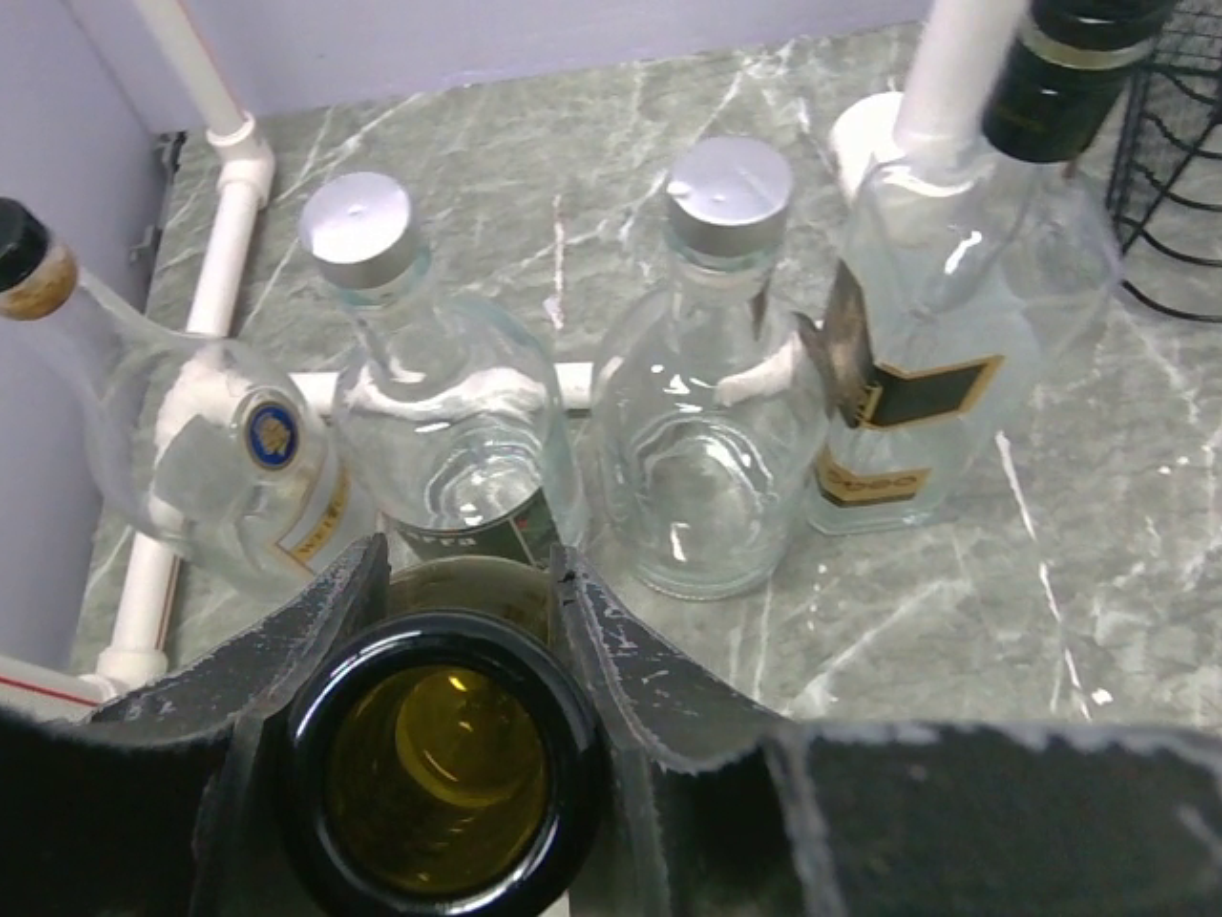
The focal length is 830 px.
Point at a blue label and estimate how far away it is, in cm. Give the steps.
Pixel: (272, 425)
Opposite edges: (273, 402), (273, 469)
Size in pixels = 469 - 402 = 67 px
True size ≈ 2.6 cm
Distance = focal length × true size / size in pixels = 830 × 2.6 / 67 = 32.2 cm
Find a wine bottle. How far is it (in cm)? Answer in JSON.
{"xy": [442, 763], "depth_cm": 10.9}
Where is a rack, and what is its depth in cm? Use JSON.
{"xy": [1217, 161], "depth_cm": 46.9}
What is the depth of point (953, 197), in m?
0.245
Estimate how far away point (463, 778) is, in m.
0.108
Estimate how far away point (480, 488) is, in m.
0.317
